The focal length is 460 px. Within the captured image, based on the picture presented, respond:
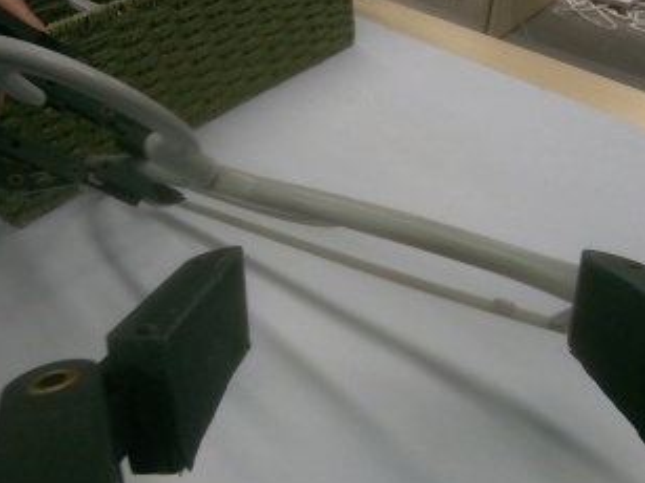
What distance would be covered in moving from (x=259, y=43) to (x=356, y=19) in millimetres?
181

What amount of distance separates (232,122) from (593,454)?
1.239 feet

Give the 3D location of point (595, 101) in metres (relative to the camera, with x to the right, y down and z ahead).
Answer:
(0.275, -0.141, 0.433)

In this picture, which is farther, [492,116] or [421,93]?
[421,93]

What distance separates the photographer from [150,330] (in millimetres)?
70

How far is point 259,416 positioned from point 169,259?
0.14m

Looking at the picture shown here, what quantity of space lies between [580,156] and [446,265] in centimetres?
16.8

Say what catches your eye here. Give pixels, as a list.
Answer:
- hanger (396, 229)

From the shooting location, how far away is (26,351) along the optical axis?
0.30m

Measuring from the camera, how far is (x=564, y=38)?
178.2cm

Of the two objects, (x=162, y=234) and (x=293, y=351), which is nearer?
(x=293, y=351)

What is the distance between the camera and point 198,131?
1.407 ft

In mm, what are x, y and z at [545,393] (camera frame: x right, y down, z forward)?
(124, 85, 243)

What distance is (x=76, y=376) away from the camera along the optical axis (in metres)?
0.07

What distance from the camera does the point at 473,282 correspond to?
0.29 meters

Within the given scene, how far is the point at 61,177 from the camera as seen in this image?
220mm

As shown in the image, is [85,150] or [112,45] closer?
[112,45]

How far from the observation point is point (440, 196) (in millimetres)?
349
